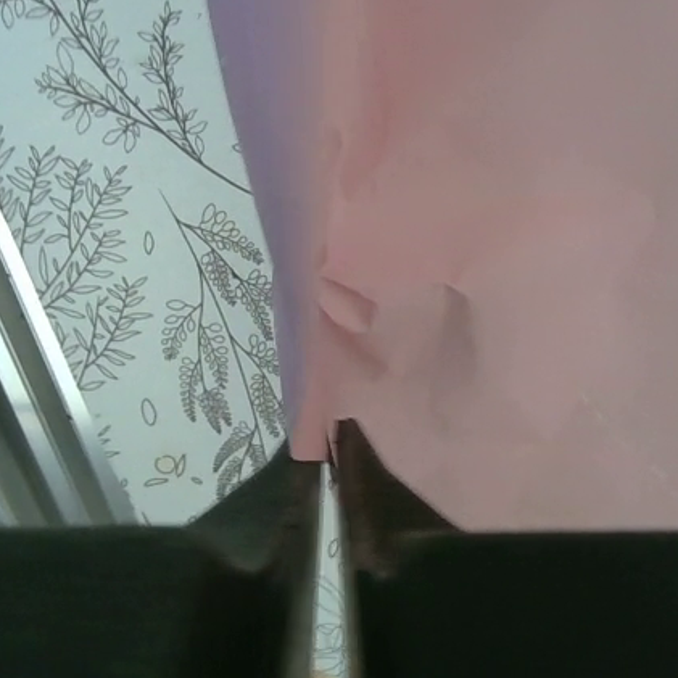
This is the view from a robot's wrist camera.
1. How far away does the paper seen at (559,245) sit from the point where this was shot in cm? No need to be exact.
16
2. Do I correct left or right to get aligned with the paper seen at (559,245)?
right
